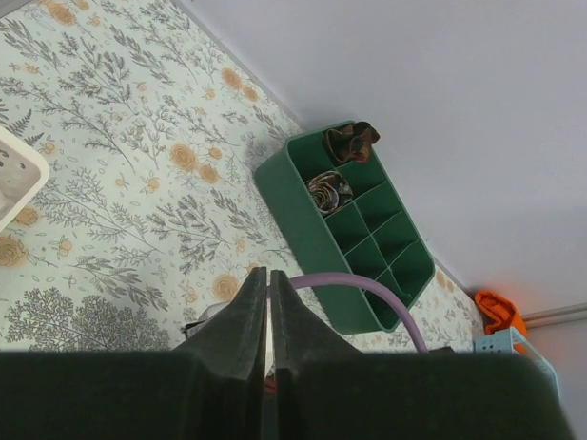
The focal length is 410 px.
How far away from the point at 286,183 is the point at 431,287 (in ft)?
1.526

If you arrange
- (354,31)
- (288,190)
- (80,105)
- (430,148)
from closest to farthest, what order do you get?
(80,105), (288,190), (354,31), (430,148)

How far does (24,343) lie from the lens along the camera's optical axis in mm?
335

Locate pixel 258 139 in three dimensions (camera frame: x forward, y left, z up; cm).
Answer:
(65.4, 5.7, 12.9)

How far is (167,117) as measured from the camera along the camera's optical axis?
0.539 m

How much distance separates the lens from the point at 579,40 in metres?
0.572

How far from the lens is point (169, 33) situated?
0.602m

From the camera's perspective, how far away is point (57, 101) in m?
0.437

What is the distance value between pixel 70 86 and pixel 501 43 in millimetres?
577

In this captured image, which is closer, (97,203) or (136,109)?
(97,203)

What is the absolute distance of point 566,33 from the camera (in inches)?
22.39

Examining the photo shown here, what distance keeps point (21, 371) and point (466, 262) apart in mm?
1011

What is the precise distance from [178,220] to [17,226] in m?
0.171

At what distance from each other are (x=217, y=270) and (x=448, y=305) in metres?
0.591

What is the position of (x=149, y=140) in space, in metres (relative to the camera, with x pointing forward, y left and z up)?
(0.504, 0.180, 0.100)

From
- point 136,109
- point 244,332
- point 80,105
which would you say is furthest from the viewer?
point 136,109

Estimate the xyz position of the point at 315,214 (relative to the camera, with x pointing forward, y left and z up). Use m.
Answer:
(0.558, -0.029, 0.008)

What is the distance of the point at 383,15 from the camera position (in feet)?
1.982

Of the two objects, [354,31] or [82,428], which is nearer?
[82,428]

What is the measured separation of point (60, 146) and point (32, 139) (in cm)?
2.6

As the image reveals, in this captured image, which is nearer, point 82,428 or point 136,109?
point 82,428

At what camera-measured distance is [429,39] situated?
2.016 feet

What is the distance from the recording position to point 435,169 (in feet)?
2.567
